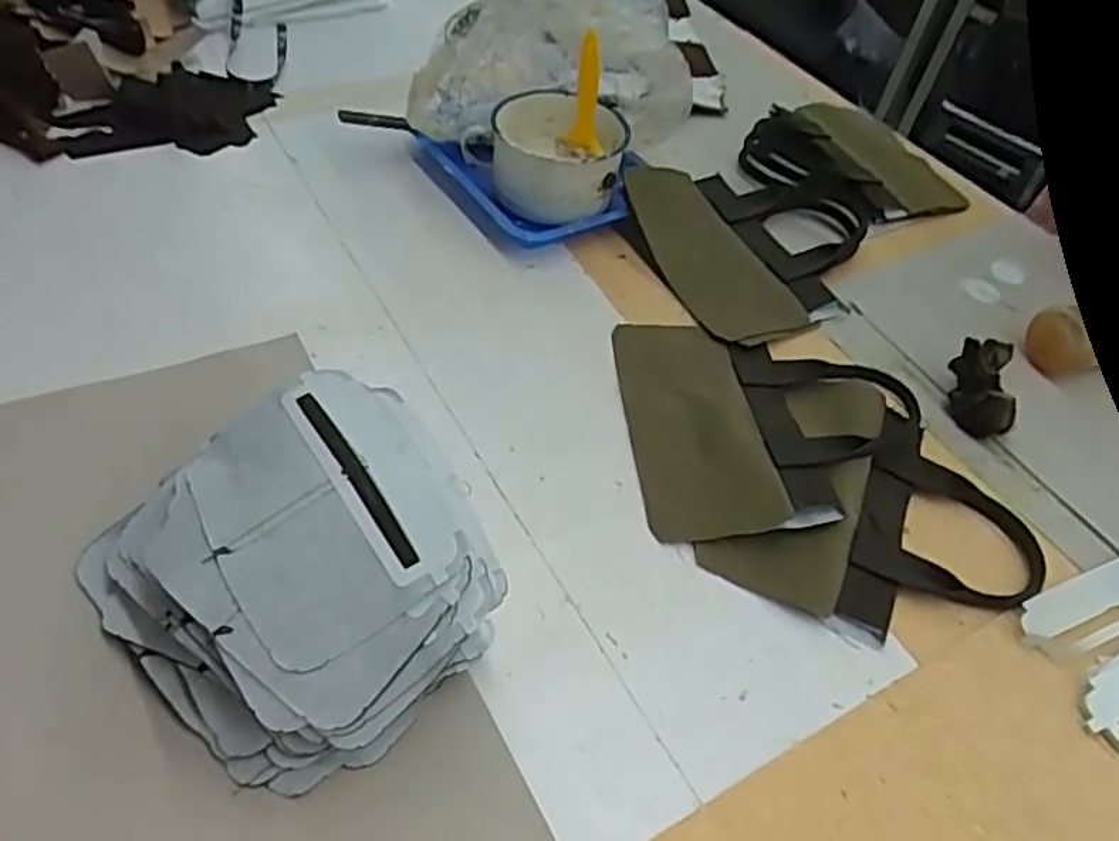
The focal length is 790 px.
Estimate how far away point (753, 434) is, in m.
0.70
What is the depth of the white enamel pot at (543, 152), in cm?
88.8
